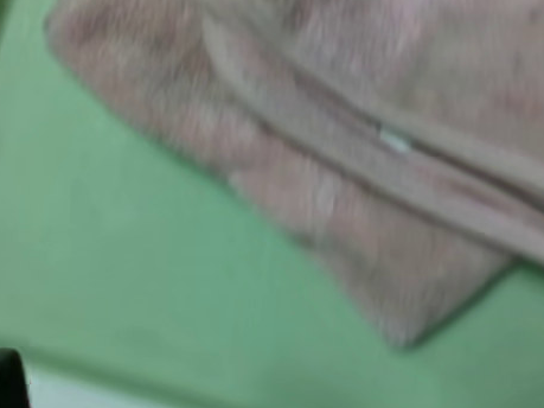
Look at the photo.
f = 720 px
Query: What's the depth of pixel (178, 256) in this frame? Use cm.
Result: 26.7 centimeters
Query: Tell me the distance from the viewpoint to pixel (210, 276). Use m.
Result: 0.265 meters
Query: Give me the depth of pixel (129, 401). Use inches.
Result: 10.4 inches
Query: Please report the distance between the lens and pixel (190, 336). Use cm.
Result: 26.5 centimeters
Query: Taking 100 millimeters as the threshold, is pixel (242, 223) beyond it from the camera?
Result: Yes
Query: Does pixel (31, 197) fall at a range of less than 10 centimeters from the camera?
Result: No
